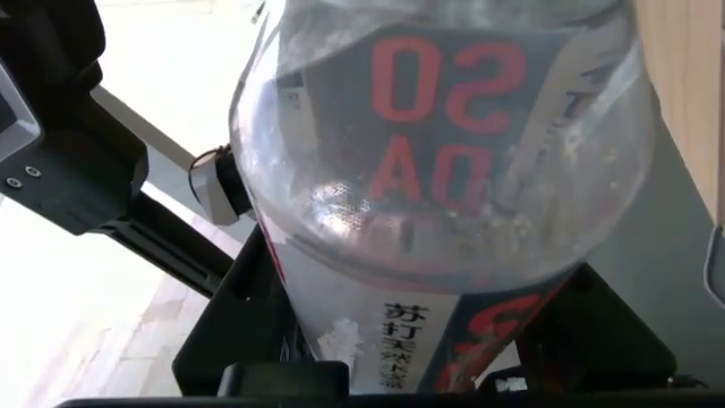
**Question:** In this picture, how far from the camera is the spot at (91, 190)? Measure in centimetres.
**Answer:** about 21.4 centimetres

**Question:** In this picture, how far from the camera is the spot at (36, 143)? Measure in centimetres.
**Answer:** about 19.1 centimetres

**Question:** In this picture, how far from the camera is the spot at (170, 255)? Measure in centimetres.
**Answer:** about 25.1 centimetres

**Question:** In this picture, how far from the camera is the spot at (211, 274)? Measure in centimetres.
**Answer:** about 27.0 centimetres

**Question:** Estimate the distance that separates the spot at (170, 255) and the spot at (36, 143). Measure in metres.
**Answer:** about 0.098 metres

